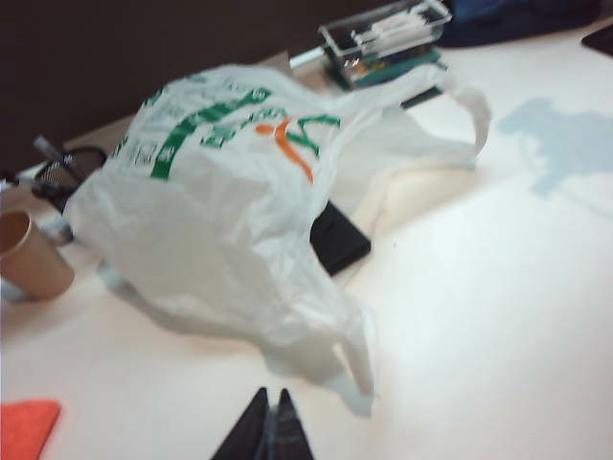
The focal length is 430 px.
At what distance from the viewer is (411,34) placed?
62.6 cm

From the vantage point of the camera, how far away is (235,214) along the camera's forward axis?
0.35 meters

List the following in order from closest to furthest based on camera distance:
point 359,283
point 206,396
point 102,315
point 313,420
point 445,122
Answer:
point 313,420, point 206,396, point 359,283, point 102,315, point 445,122

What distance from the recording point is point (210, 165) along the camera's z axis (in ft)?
1.18

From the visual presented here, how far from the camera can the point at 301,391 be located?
1.270 feet

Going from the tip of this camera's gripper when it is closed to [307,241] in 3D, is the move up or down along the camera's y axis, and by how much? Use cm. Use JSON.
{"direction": "up", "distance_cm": 3.0}

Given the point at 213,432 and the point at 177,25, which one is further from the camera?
the point at 177,25

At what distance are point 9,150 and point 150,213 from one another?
1.351ft

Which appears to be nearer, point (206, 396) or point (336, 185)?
point (206, 396)

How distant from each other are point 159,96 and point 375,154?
10.59 inches

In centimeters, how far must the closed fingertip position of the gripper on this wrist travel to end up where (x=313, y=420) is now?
30.0

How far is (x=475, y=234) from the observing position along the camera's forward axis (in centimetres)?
46.1

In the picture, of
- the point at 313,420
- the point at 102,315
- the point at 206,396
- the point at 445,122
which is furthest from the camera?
the point at 445,122

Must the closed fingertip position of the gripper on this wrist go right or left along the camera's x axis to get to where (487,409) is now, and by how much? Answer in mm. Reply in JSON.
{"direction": "right", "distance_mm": 146}

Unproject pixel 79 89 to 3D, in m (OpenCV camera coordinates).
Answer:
(-0.336, -0.202, 0.623)

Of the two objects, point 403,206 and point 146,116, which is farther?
point 403,206

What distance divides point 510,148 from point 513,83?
0.465 ft

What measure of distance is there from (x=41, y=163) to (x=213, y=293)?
0.46 m

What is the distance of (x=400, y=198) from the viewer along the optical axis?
1.690 ft

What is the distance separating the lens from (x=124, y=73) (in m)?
0.64

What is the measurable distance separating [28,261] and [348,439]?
1.245 ft

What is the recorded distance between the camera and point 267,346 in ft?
1.39

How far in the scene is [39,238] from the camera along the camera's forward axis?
0.48 m

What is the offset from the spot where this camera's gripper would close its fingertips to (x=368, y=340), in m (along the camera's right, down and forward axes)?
(0.048, 0.041, 0.217)

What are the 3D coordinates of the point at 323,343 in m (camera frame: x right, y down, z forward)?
(0.008, 0.107, 0.412)

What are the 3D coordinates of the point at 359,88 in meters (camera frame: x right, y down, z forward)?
(0.065, -0.206, 0.629)

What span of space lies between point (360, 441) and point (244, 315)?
142 millimetres
